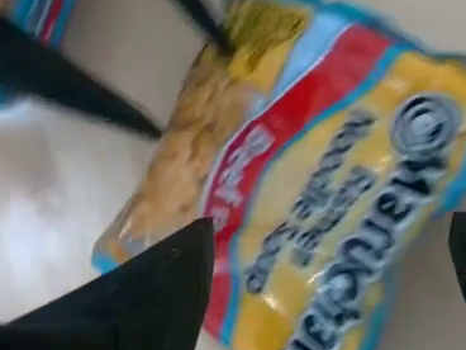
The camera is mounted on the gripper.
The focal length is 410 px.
how far forward along the tool axis is the packet at column 340, row 129 relative to the finger tips
(Unit: m) Round it.
0.03

wrist view, fingers at the packet at column 340, row 129, up or down?
up

